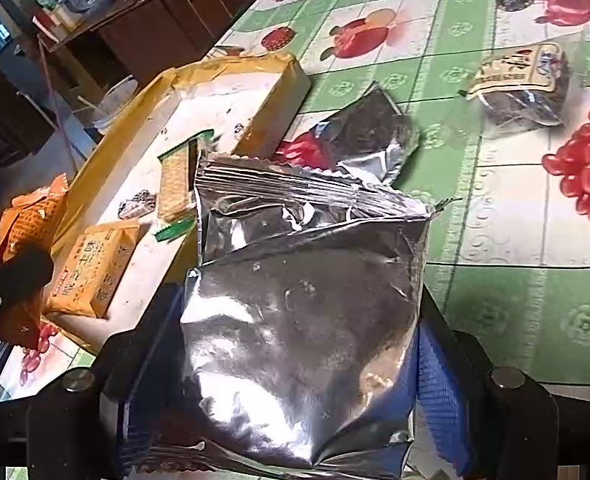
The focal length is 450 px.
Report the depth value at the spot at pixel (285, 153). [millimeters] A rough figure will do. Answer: 354
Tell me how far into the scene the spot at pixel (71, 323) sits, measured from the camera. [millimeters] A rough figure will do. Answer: 342
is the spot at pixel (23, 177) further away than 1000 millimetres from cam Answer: Yes
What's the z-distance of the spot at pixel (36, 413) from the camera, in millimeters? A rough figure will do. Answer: 68
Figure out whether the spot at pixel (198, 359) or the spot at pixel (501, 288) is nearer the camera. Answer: spot at pixel (198, 359)
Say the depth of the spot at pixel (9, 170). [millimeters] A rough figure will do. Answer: 3454
